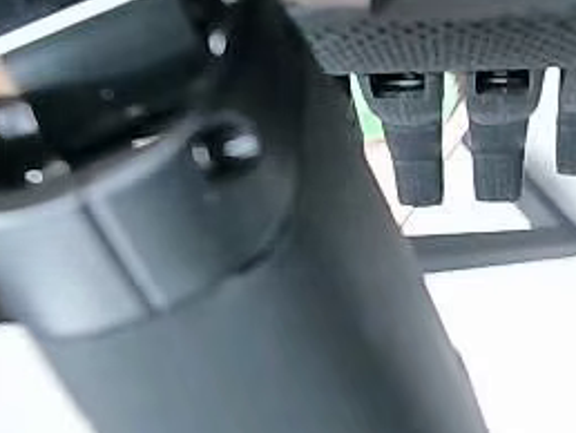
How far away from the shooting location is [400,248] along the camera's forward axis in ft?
0.217

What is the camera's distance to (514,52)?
8.3 centimetres

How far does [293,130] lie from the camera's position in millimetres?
58

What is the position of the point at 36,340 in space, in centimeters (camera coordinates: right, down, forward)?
(-2.0, 1.0, 6.0)

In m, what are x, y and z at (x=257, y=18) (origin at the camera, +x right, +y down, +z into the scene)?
(-0.002, -0.017, 0.059)

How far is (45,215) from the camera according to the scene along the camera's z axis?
5.3cm

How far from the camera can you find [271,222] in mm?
55

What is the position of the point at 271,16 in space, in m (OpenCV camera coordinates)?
(-0.001, -0.017, 0.060)

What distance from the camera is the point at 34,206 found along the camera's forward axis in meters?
0.053

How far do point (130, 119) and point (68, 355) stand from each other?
0.020m

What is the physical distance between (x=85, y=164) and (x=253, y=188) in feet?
0.044

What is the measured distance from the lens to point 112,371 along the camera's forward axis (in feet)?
0.191

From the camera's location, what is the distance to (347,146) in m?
0.063

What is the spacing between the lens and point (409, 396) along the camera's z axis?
0.063 meters

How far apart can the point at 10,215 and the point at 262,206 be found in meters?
0.018
